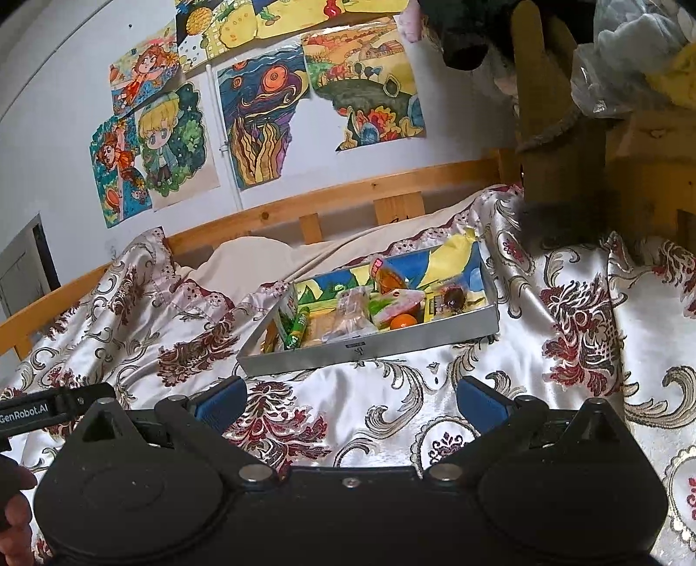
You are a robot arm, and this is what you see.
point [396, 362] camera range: 35.5 cm
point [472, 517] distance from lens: 4.3 cm
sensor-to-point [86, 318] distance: 50.6 cm
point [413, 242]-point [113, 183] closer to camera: point [413, 242]
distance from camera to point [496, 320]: 33.3 cm
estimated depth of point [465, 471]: 5.6 cm
